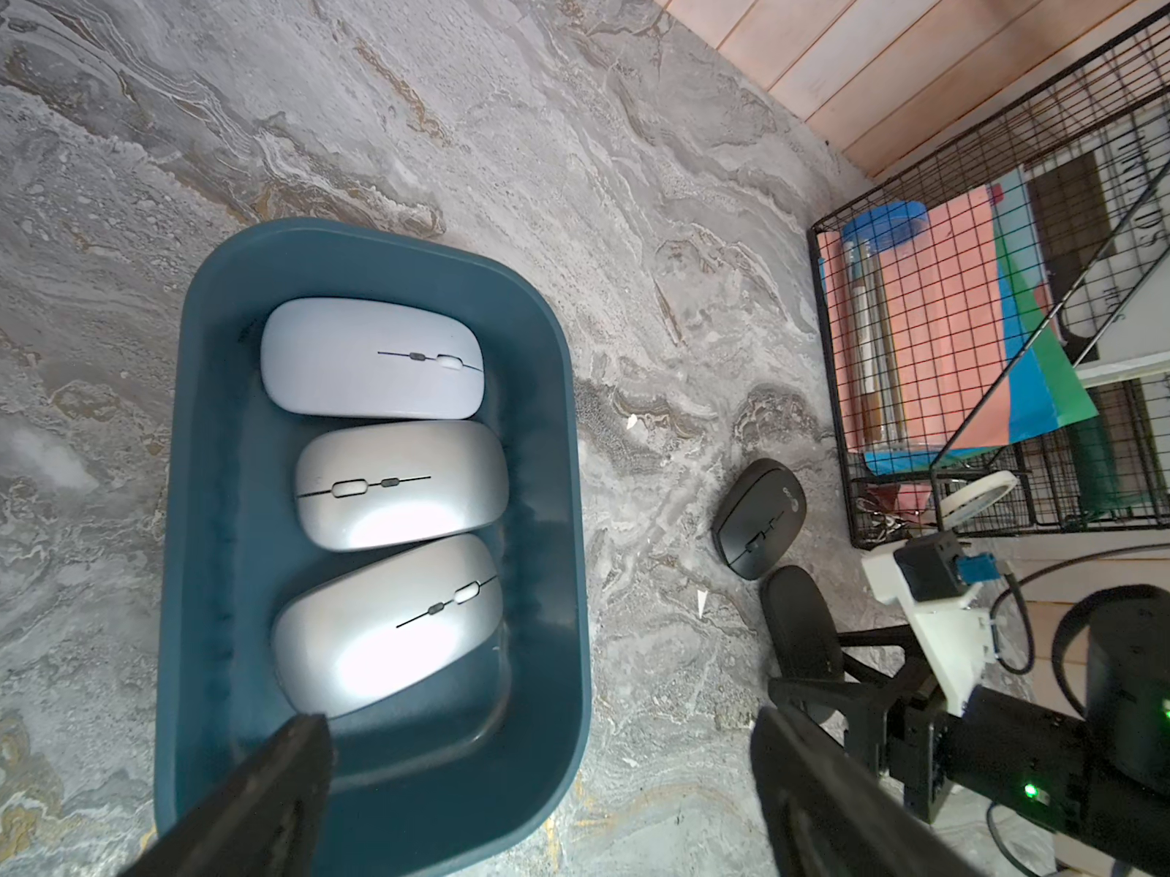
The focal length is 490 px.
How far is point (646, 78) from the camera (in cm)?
41.5
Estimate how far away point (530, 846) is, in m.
0.271
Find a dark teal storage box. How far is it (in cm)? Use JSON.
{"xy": [459, 756], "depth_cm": 25.5}
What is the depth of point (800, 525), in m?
0.376
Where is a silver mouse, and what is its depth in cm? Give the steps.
Position in the image: (361, 637)
Edges: (363, 568), (414, 683)
Size in pixels = sqrt((414 - 363)**2 + (683 - 568)**2) = 126 px
Physical size ~ 5.7 cm
Depth = focal length * physical size / size in pixels = 490 * 5.7 / 126 = 22.2 cm
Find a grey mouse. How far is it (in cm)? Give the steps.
Position in the image: (756, 525)
Edges: (725, 561), (793, 474)
Size in pixels = sqrt((793 - 725)**2 + (561 - 474)**2) = 110 px
Physical size ~ 8.5 cm
Depth = focal length * physical size / size in pixels = 490 * 8.5 / 110 = 37.9 cm
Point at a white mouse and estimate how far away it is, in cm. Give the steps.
Position in the image: (357, 357)
Edges: (260, 355), (482, 361)
Size in pixels = sqrt((482 - 260)**2 + (361 - 355)**2) = 222 px
Physical size ~ 10.9 cm
Depth = focal length * physical size / size in pixels = 490 * 10.9 / 222 = 24.1 cm
